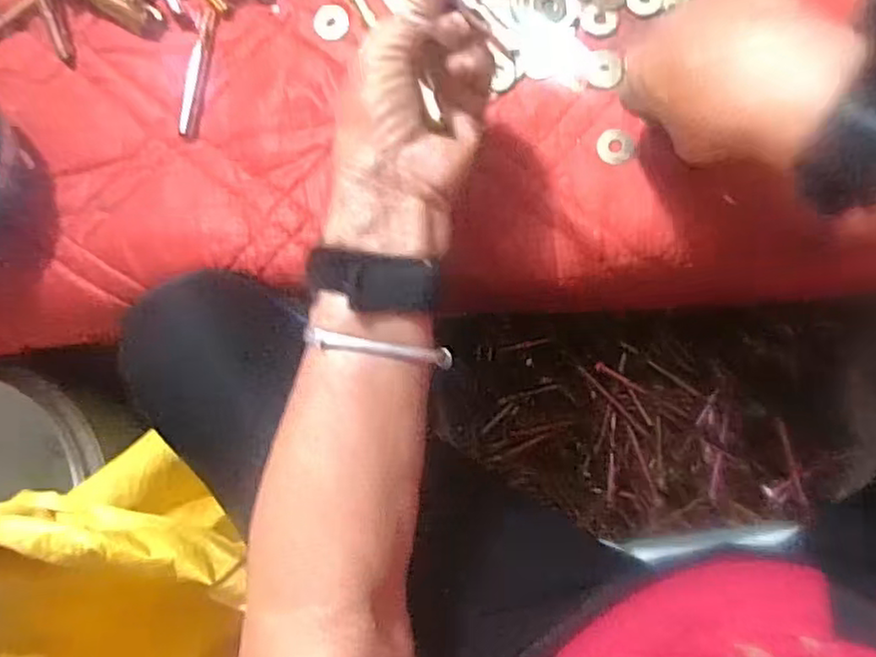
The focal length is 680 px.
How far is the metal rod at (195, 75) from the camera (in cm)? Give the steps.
Endpoints: (209, 10), (185, 139)
Physical size: about 8.7 cm
Size in pixels = sqrt((209 - 185)^2 + (139 - 10)^2) = 131 px
Distance from the camera = focal length * physical size / size in pixels = 680 * 8.7 / 131 = 45.2 cm
